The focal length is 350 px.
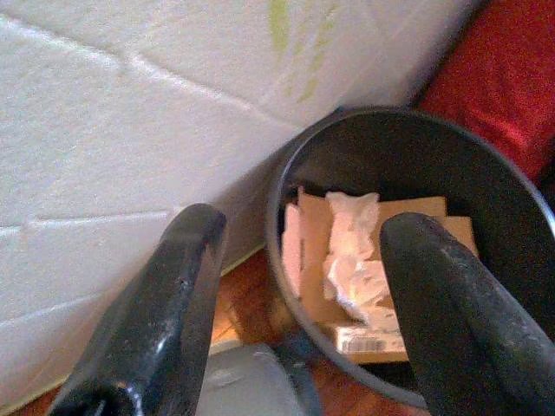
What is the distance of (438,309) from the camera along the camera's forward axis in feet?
0.231

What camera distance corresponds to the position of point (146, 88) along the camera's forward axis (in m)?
0.171

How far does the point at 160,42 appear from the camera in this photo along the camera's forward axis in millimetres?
156

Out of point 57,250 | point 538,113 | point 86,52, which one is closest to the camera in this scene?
point 86,52

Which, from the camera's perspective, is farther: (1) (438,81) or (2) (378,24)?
(1) (438,81)

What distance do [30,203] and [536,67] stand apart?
43.6cm

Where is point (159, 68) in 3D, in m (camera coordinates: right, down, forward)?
(-0.057, -0.070, 0.166)

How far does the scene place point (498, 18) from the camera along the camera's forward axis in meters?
0.344

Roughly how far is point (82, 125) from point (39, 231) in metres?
0.079

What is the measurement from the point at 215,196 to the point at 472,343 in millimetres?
270

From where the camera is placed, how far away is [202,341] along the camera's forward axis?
74mm

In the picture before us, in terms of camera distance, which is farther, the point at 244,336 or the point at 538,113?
the point at 244,336

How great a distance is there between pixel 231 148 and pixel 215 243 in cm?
19.0

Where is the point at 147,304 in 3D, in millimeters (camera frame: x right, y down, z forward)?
(-23, 16, 61)

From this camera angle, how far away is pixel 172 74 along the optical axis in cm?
17.4

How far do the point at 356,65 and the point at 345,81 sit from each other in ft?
0.051

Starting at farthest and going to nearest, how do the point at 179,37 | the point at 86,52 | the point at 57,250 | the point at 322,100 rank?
the point at 322,100 > the point at 57,250 > the point at 179,37 > the point at 86,52

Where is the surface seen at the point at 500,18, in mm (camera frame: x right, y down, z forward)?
(220, -194, 341)

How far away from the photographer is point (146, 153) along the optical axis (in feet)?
0.685

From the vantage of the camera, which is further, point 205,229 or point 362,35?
point 362,35

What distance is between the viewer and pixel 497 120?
15.49 inches

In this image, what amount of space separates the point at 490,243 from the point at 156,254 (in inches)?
16.77

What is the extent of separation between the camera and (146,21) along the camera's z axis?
144 mm
